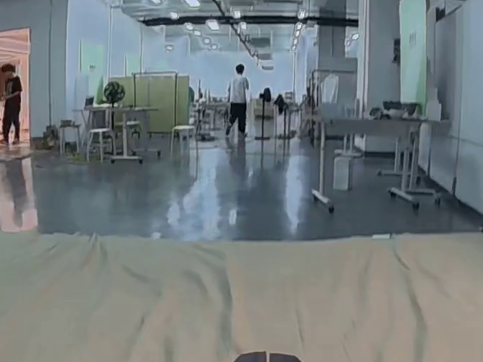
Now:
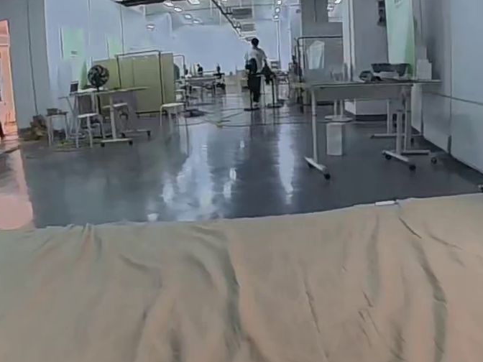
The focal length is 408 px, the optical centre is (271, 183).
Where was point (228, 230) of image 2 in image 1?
[228, 250]
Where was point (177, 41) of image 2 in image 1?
[194, 64]
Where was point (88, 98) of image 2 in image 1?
[102, 113]
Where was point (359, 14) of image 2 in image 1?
[374, 50]
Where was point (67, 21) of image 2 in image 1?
[88, 35]
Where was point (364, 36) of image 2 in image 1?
[378, 73]
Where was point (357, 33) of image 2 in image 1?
[371, 70]
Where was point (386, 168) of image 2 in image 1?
[390, 205]
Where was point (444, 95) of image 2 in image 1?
[452, 137]
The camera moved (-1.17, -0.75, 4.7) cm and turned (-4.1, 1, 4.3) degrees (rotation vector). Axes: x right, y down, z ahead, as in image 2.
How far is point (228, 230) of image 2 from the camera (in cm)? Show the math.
In image 1: (228, 250)
Lens distortion: small
With the camera's turn undone = (228, 250) rotated by (4.1, -1, -4.3) degrees = (225, 224)
Disparity in y = 224 − 230 = -6 px, too small to triangulate
Depth ≈ 95.0 cm
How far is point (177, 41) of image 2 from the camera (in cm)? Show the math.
In image 1: (194, 64)
Lens distortion: too large to triangulate
Depth ≈ 695.2 cm
